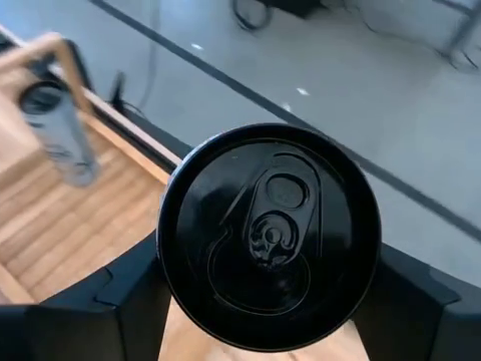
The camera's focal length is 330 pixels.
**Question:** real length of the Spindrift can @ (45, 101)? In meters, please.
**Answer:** 0.158 meters

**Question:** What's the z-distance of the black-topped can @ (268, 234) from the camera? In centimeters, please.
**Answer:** 8.6 centimeters

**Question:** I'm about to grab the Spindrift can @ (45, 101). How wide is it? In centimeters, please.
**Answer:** 5.2 centimeters

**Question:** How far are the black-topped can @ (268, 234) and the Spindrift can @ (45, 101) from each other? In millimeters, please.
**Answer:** 378 millimeters

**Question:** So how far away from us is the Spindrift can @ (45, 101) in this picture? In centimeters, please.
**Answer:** 37.4 centimeters

